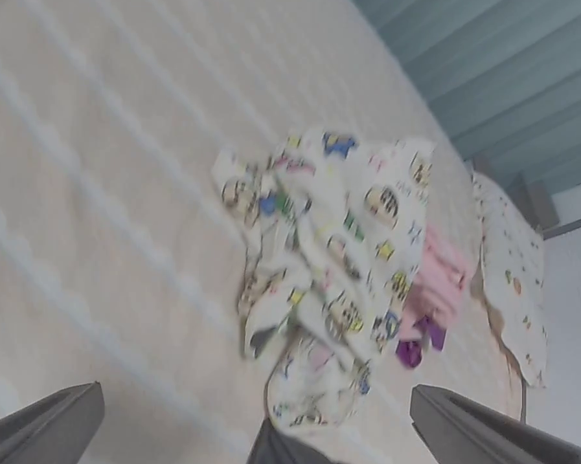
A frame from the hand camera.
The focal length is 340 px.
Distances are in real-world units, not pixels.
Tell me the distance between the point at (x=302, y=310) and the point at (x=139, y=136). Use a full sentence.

Going straight from the point at (x=302, y=310) to the point at (x=139, y=136) covers 215mm.

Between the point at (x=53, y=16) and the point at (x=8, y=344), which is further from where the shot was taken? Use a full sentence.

Of the two, the point at (x=8, y=344) and the point at (x=53, y=16), the farther is the point at (x=53, y=16).

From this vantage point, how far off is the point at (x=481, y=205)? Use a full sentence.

Looking through the camera, the point at (x=481, y=205) is about 1088mm away.

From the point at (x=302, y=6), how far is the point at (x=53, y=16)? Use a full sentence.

Taking depth into account, the point at (x=302, y=6) and the point at (x=53, y=16) are 578mm apart.

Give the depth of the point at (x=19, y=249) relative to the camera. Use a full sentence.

In this image, the depth of the point at (x=19, y=249) is roughly 185mm.

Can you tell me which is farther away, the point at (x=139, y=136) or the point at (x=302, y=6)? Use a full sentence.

Given the point at (x=139, y=136) and the point at (x=302, y=6), the farther one from the lens is the point at (x=302, y=6).

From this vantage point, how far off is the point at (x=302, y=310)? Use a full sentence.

The point at (x=302, y=310) has a depth from the camera of 290mm.

